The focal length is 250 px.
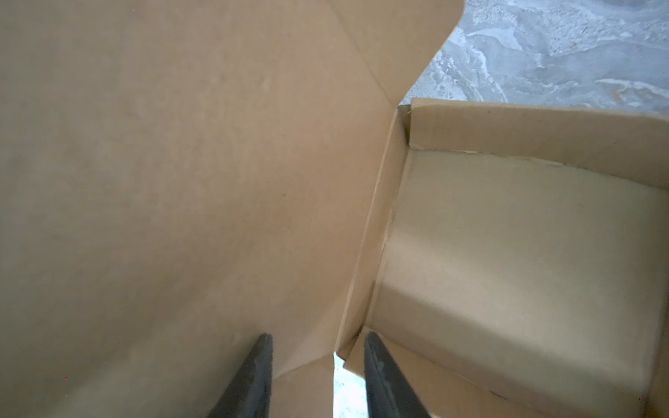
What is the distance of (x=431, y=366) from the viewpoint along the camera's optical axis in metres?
0.168

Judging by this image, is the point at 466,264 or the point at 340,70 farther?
the point at 466,264

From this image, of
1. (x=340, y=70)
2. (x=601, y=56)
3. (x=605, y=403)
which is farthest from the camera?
(x=601, y=56)

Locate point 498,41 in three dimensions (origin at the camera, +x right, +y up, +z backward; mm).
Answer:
(120, 116, -190)

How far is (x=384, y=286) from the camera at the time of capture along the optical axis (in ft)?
0.612

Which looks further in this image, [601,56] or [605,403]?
[601,56]

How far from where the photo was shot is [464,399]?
0.152 metres

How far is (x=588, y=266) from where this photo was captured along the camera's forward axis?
15.8 cm

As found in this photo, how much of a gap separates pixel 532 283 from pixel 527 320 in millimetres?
21

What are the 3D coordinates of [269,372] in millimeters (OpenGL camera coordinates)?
(-24, -56, -89)

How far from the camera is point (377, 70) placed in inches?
4.73

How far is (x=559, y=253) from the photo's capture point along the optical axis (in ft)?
0.532

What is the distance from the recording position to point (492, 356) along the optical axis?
0.163 meters

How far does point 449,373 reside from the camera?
0.166m

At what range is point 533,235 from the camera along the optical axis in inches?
6.58

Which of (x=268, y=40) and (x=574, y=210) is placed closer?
(x=268, y=40)

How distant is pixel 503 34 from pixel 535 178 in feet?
0.340

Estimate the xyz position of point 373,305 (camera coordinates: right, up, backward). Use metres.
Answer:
(0.028, -0.067, -0.187)

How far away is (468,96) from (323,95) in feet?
0.486

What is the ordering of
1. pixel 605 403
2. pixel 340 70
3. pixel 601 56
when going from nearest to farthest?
pixel 340 70, pixel 605 403, pixel 601 56

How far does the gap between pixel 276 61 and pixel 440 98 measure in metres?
0.165

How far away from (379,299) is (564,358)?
107 millimetres

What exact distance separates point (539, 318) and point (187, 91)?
209 millimetres
